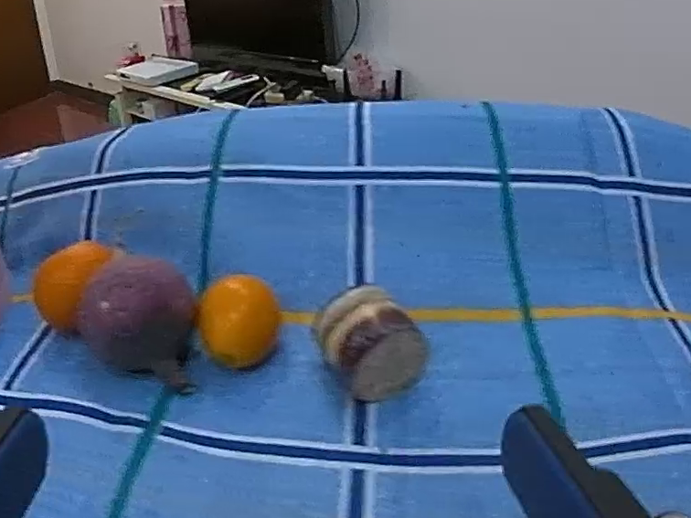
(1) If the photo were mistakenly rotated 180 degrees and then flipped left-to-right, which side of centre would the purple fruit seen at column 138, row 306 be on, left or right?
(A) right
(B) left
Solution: (B)
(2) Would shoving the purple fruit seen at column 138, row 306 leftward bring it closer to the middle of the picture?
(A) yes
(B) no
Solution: (B)
